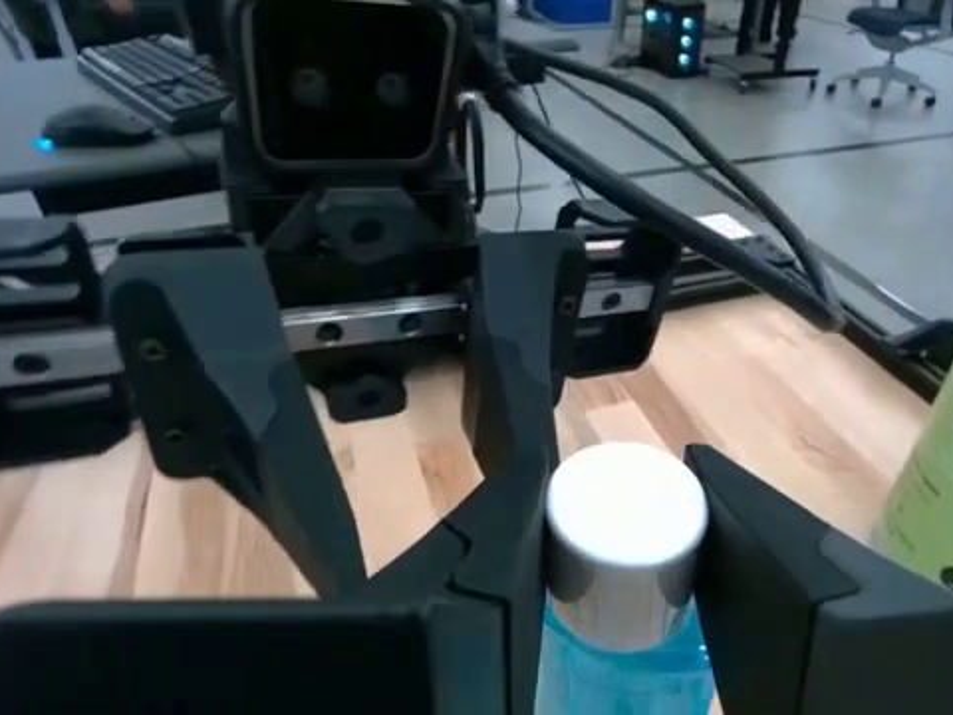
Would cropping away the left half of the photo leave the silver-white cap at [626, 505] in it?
yes
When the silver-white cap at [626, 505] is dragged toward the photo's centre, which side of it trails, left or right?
right
